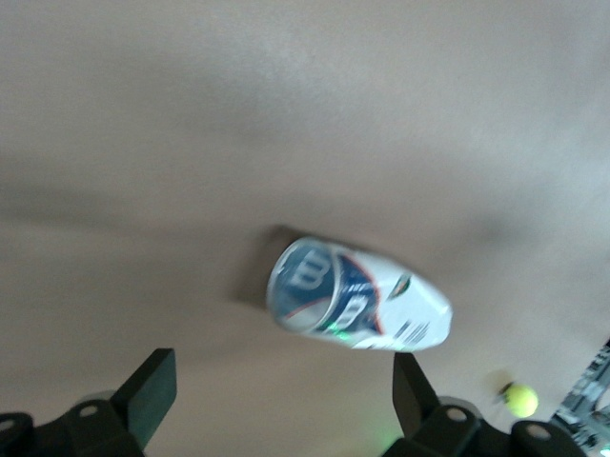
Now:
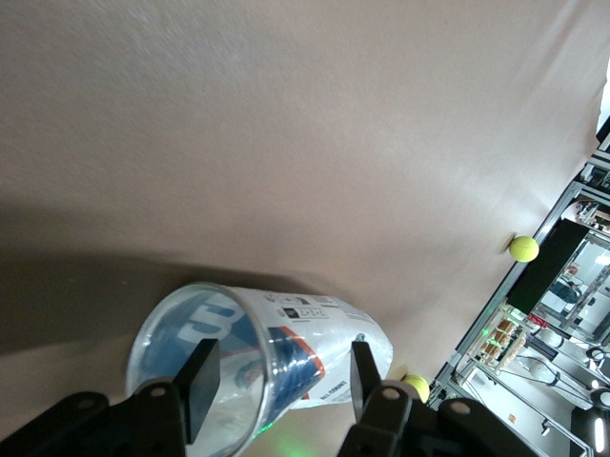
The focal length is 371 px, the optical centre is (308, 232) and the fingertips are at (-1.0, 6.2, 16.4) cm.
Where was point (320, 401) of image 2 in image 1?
[394, 341]
